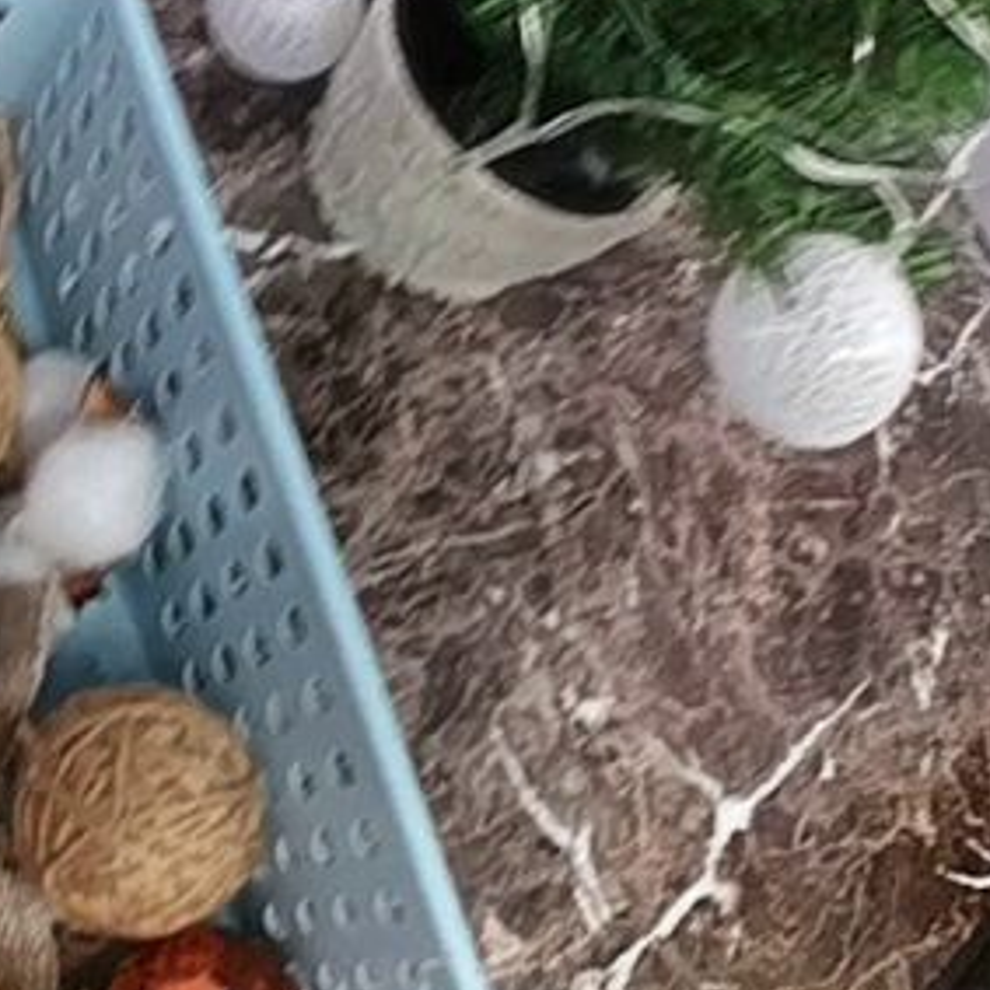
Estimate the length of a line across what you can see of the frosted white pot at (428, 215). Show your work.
Actual size: about 9.1 cm
Edge pixels: (343, 62), (561, 270)
Size in the image = sqrt((561 - 343)^2 + (270 - 62)^2) = 301 px
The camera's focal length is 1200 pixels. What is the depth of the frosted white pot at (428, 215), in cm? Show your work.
Depth = focal length * actual size / size in the image = 1200 * 9.1 / 301 = 36.3 cm
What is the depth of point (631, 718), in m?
0.370
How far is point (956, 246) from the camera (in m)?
0.607
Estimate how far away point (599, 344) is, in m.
0.418
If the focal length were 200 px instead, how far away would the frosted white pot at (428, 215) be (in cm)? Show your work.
Depth = focal length * actual size / size in the image = 200 * 9.1 / 301 = 6.0 cm
